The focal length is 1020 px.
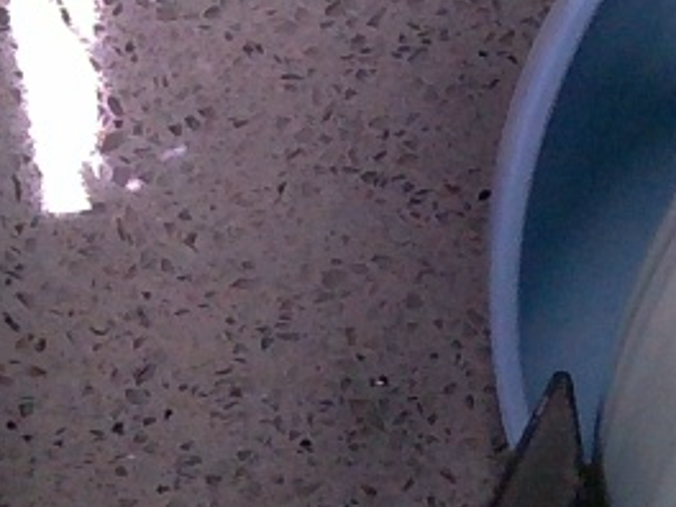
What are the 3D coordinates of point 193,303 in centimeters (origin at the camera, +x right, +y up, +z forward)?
(-2.2, -0.7, 16.3)

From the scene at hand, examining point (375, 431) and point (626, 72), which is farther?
point (375, 431)

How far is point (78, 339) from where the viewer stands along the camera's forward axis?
6.42 inches

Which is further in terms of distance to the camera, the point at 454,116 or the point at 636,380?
the point at 454,116

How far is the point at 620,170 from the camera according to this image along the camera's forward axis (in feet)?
0.480

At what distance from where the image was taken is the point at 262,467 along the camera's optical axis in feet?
0.557

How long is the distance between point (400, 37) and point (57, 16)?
0.050 m

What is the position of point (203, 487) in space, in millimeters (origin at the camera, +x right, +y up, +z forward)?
(-21, -37, 170)

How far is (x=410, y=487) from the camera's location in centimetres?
17.2

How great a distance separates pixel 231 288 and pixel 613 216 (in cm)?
6.0

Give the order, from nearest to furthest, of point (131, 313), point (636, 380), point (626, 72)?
point (636, 380) → point (626, 72) → point (131, 313)

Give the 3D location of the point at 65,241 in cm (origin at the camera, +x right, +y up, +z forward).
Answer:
(-4.0, 0.2, 16.0)

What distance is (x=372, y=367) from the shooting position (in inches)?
6.57

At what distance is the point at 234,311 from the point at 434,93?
0.046 metres

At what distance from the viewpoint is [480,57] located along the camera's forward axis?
0.157 meters

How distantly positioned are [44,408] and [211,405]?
0.025 metres

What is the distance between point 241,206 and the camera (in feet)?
0.525

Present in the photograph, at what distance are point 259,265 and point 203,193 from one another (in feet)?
0.046

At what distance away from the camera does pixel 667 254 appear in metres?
0.087

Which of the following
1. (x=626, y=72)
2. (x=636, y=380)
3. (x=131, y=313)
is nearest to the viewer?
(x=636, y=380)

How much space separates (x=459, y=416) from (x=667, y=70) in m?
0.066

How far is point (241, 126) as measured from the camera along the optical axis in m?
0.157

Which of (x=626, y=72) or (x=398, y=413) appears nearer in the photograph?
(x=626, y=72)
